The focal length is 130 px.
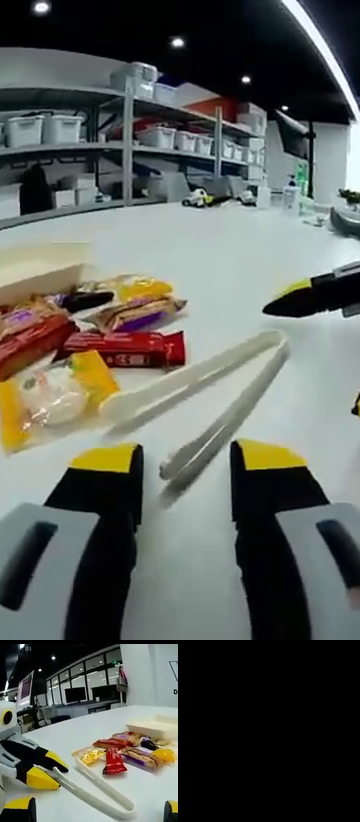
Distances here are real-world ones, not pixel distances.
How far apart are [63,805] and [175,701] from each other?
9.312 ft

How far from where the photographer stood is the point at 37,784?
162 millimetres

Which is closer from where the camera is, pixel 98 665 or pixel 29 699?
pixel 29 699

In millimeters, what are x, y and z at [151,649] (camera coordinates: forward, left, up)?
(2046, -1292, 1873)

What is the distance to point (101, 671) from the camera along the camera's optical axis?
3813 millimetres

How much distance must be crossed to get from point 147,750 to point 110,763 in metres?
0.102

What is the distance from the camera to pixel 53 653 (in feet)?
12.394

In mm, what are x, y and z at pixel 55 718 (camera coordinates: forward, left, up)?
(2866, 787, 335)

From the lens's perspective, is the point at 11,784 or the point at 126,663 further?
the point at 126,663

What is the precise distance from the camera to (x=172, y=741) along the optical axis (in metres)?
0.269

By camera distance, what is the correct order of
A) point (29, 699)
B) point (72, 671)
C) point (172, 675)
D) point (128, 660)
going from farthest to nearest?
point (72, 671)
point (128, 660)
point (172, 675)
point (29, 699)

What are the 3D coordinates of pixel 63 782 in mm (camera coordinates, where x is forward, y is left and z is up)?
(186, 41, -77)

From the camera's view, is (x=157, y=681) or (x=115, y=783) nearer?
(x=115, y=783)

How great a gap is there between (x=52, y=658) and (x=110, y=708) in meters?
3.292

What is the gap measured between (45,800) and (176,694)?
2.859m

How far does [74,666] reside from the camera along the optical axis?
458.9 cm

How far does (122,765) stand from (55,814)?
12.3 centimetres

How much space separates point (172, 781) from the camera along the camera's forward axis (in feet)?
0.466

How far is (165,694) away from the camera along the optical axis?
2281mm

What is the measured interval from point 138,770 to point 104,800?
3.16 inches

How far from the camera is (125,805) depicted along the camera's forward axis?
12.4 centimetres

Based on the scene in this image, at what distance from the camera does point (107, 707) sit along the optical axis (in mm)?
2509

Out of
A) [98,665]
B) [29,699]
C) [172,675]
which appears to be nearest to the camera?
[29,699]
